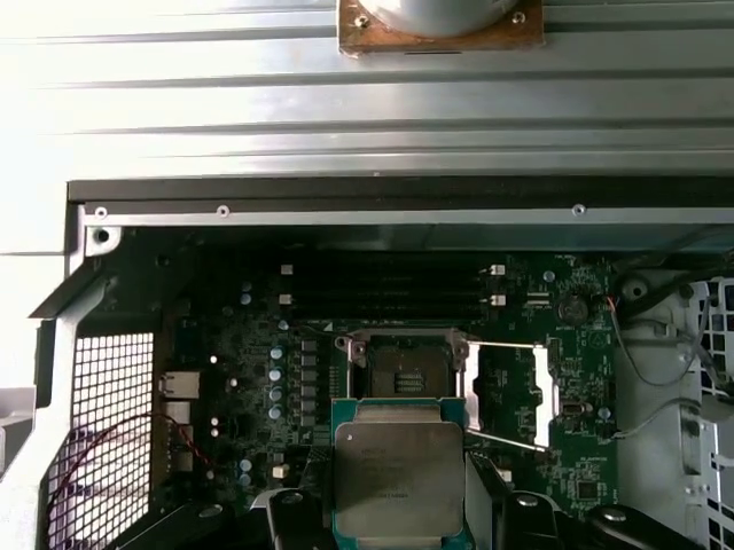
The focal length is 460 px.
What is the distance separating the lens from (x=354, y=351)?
0.32m

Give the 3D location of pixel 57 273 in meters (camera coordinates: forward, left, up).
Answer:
(0.182, 0.124, 0.003)

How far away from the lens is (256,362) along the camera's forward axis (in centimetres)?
32.2

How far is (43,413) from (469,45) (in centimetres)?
35.7

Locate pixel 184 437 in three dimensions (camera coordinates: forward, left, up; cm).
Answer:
(27.9, 11.2, -9.6)

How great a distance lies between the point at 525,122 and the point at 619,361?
19.1 cm

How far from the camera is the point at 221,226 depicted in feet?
0.59

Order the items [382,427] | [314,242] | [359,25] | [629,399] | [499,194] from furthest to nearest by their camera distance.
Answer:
[359,25], [629,399], [314,242], [499,194], [382,427]

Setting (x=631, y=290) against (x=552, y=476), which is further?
(x=631, y=290)

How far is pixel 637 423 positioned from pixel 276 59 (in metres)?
0.39

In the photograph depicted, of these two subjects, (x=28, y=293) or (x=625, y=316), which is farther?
(x=625, y=316)

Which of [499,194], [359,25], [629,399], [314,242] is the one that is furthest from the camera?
[359,25]

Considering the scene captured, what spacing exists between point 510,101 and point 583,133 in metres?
0.06

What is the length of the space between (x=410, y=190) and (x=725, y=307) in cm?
25.3

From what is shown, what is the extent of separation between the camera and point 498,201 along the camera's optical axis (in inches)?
6.84

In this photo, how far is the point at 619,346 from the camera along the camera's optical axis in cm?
32.5

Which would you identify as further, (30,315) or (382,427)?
(30,315)

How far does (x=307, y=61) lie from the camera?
0.36 metres

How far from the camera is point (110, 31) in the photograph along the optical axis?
1.214 ft

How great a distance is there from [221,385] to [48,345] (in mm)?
140

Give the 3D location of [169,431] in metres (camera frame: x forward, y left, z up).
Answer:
(0.302, 0.131, -0.100)

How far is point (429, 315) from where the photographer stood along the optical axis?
318 millimetres

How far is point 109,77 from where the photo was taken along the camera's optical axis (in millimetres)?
367
